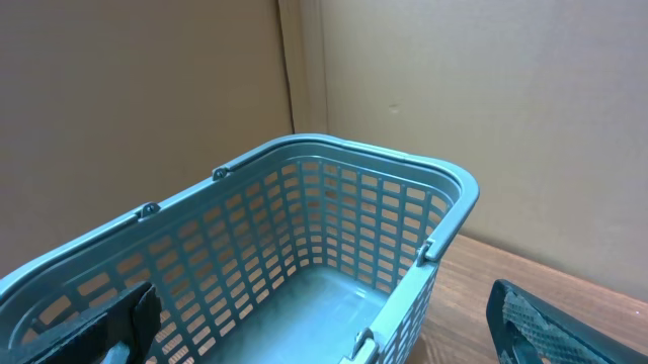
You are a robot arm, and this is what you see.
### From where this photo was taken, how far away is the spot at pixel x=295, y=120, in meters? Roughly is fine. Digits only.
0.76

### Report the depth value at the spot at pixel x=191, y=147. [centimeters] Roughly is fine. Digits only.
59

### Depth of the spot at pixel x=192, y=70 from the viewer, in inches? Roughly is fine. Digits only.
22

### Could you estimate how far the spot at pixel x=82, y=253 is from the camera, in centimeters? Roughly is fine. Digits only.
32

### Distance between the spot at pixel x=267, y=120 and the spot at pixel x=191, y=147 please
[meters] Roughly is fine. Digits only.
0.18

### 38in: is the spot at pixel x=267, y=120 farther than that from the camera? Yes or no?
No.

